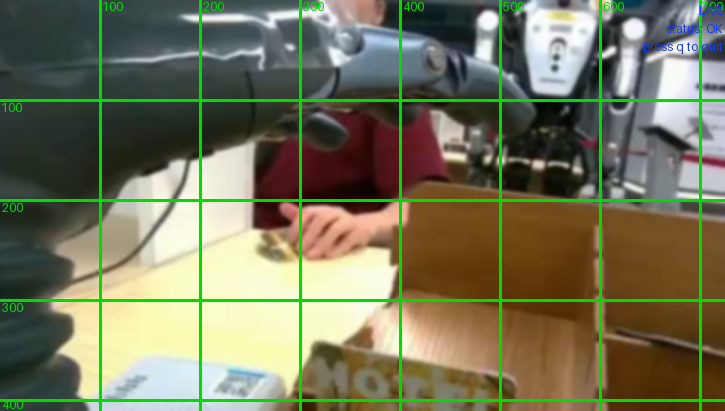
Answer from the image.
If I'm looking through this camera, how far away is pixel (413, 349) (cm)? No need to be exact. 23 cm
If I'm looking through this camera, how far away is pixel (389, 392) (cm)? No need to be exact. 13 cm
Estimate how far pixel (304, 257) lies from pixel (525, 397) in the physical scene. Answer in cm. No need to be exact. 39 cm
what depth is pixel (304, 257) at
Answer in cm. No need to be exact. 56 cm
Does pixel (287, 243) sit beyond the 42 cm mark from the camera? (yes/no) yes
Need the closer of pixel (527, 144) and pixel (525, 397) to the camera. pixel (525, 397)
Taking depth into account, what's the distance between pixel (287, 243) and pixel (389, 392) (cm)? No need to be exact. 45 cm
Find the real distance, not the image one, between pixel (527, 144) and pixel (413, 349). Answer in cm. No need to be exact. 181 cm
